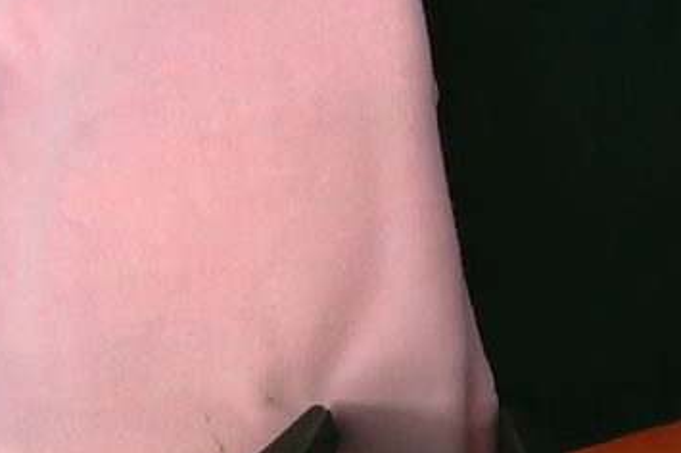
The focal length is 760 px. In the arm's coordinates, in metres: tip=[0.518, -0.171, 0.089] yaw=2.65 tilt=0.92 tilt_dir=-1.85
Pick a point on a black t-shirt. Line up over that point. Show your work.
Black t-shirt: pixel (609, 127)
Spot straight below the gripper: (414, 424)
Offset right in the picture ≈ 0.038 m
Offset up in the picture ≈ 0.059 m
Picture right, in the arm's axes = (cos(yaw), sin(yaw)) = (cos(2.65), sin(2.65)) = (-0.882, 0.472)
Picture up, in the arm's axes = (-sin(yaw), cos(yaw)) = (-0.472, -0.882)
Move = offset right × picture right + offset up × picture up = 0.038 × (-0.882, 0.472) + 0.059 × (-0.472, -0.882) = (-0.061, -0.034) m
Goal = tip + move = (0.518, -0.171) + (-0.061, -0.034) = (0.457, -0.205) m
Distance to move = √((-0.061)² + (-0.034)²) = 0.070 m
Lined up already (within 0.02 m)? 0.070 ≥ 0.02, so no
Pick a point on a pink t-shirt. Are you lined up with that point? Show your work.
Pink t-shirt: pixel (114, 187)
Spot straight below the gripper: (414, 424)
Offset right in the picture ≈ -0.068 m
Offset up in the picture ≈ 0.051 m
Picture right, in the arm's axes = (cos(yaw), sin(yaw)) = (cos(2.65), sin(2.65)) = (-0.882, 0.472)
Picture up, in the arm's axes = (-sin(yaw), cos(yaw)) = (-0.472, -0.882)
Move = offset right × picture right + offset up × picture up = -0.068 × (-0.882, 0.472) + 0.051 × (-0.472, -0.882) = (0.036, -0.077) m
Goal = tip + move = (0.518, -0.171) + (0.036, -0.077) = (0.554, -0.248) m
Distance to move = √(0.036² + (-0.077)²) = 0.085 m
Lined up (within 0.02 m)? 0.085 ≥ 0.02, so no
